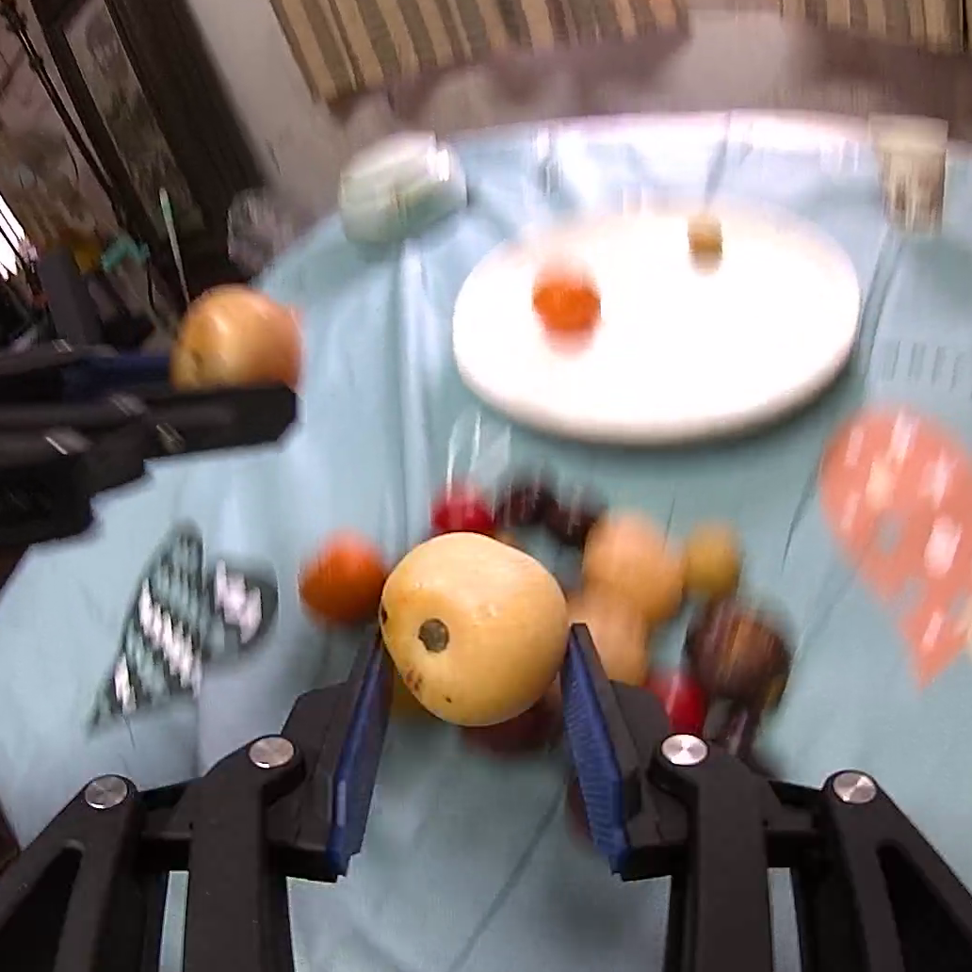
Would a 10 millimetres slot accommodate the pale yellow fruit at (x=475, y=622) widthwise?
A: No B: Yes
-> A: No
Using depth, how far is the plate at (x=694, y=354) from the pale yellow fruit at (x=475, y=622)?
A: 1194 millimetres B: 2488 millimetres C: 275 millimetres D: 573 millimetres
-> C: 275 millimetres
